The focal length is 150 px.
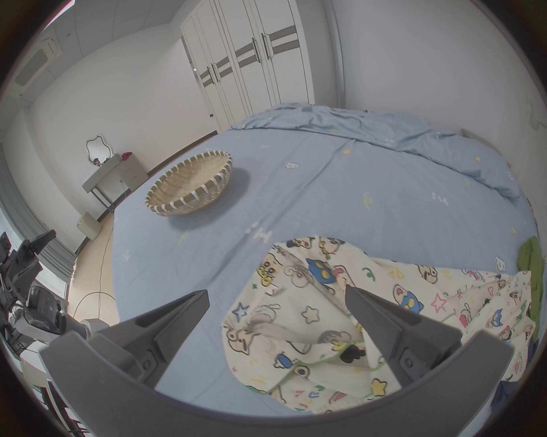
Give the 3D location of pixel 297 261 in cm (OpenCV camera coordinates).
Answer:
(3.7, 6.3, 21.2)

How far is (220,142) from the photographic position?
30.71 inches

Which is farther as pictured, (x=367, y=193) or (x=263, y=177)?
(x=263, y=177)

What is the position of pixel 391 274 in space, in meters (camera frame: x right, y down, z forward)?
(0.166, 0.077, 0.164)

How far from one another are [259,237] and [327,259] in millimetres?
130

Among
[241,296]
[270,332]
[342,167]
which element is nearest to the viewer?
[270,332]

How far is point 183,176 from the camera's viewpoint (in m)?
0.47

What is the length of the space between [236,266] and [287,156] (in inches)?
15.23

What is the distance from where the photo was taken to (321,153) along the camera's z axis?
17.25 inches

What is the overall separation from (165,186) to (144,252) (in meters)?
0.23

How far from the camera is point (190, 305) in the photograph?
6.7 centimetres

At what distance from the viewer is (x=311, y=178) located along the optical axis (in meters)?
0.36

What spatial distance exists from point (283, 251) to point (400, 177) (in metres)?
0.36

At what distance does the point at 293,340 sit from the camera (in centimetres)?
14.6

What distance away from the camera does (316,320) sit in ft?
0.53

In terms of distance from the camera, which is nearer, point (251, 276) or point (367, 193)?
point (251, 276)

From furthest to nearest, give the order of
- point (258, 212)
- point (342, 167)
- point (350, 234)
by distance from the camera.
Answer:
point (342, 167)
point (258, 212)
point (350, 234)

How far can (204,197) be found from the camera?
31.5 centimetres

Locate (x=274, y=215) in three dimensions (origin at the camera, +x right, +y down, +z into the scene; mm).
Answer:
(4, -7, 298)

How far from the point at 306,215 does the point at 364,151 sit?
0.33 m

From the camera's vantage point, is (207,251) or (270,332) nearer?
(270,332)

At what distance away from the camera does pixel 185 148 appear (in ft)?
7.43

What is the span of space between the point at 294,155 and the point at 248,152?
0.20 m
